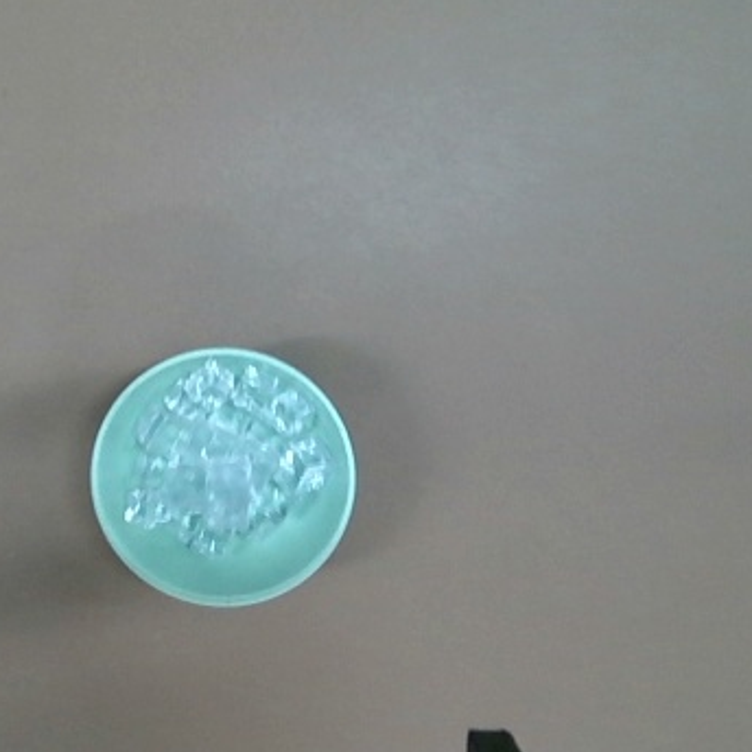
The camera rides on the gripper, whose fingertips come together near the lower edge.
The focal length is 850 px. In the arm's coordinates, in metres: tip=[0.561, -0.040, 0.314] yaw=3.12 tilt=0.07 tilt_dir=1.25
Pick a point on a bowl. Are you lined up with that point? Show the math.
Bowl: pixel (324, 549)
Where the gripper would land: (259, 453)
Offset right in the image ~ 0.033 m
Offset up in the image ~ -0.046 m
Image right, in the arm's axes = (cos(yaw), sin(yaw)) = (cos(3.12), sin(3.12)) = (-1.000, 0.022)
Image up, in the arm's axes = (-sin(yaw), cos(yaw)) = (-0.022, -1.000)
Move = offset right * image right + offset up * image up = 0.033 * (-1.000, 0.022) + (-0.046) * (-0.022, -1.000) = (-0.032, 0.047) m
New position = tip + move = (0.561, -0.040) + (-0.032, 0.047) = (0.529, 0.007) m
Length of the move = sqrt((-0.032)**2 + 0.047**2) = 0.057 m
Lined up (within 0.02 m)? 0.057 >= 0.02, so no
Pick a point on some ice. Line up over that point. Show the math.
Ice: pixel (221, 460)
Where the gripper would land: (259, 453)
Offset right in the image ~ -0.021 m
Offset up in the image ~ -0.003 m
Image right, in the arm's axes = (cos(yaw), sin(yaw)) = (cos(3.12), sin(3.12)) = (-1.000, 0.022)
Image up, in the arm's axes = (-sin(yaw), cos(yaw)) = (-0.022, -1.000)
Move = offset right * image right + offset up * image up = -0.021 * (-1.000, 0.022) + (-0.003) * (-0.022, -1.000) = (0.021, 0.003) m
New position = tip + move = (0.561, -0.040) + (0.021, 0.003) = (0.582, -0.037) m
Length of the move = sqrt(0.021**2 + 0.003**2) = 0.021 m
Lined up before moving (within 0.02 m)? 0.021 >= 0.02, so no
